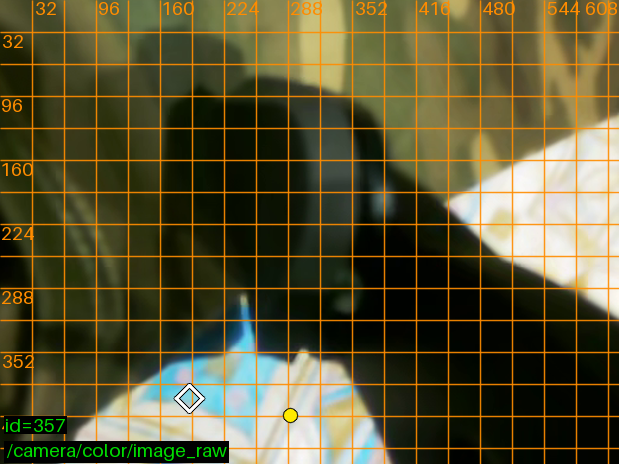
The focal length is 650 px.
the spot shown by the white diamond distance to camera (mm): 127
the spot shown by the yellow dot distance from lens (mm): 140
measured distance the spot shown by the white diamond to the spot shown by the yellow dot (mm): 23
